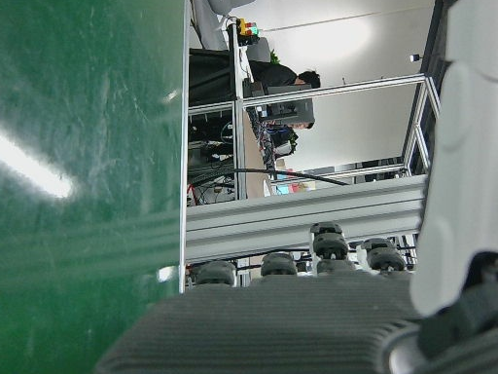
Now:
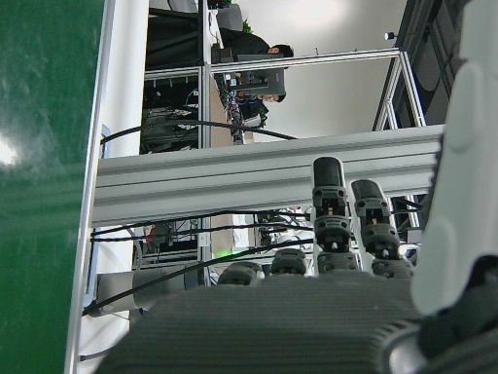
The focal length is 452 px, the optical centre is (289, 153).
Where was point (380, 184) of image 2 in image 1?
[405, 224]
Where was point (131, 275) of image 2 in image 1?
hidden
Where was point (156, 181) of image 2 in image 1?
[220, 227]
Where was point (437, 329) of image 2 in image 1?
on the gripper
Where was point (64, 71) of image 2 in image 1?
[165, 156]
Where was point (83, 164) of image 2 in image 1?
[178, 223]
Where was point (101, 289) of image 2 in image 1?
hidden
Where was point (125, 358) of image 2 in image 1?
on the gripper
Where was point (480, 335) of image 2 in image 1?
on the gripper
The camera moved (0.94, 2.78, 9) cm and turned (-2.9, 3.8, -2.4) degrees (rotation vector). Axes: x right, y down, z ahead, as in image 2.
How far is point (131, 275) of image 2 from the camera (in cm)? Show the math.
In image 1: hidden, so can't triangulate
Estimated depth ≈ 87.9 cm
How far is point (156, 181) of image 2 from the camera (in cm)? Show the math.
In image 1: (220, 227)
Lens distortion: small
Without the rotation = (220, 227) rotated by (2.9, -3.8, 2.4) degrees = (187, 201)
Parallax in x = 187 - 156 = 31 px
Pixels from centre = 187 - 289 = -102 px
Depth = (focal length · move right - pixels from centre · move ahead) / parallax = (452 · 0.94 - (-102) · 9) / 31 = (424.88 - (-918)) / 31 = 1342.88 / 31 = 43.3 cm
